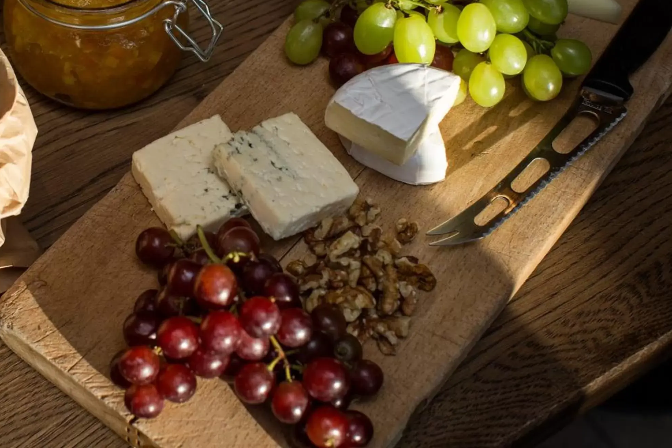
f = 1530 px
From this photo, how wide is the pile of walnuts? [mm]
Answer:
about 81 millimeters
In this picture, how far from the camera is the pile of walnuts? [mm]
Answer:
about 905 millimeters
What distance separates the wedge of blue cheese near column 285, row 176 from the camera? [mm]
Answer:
about 913 millimeters
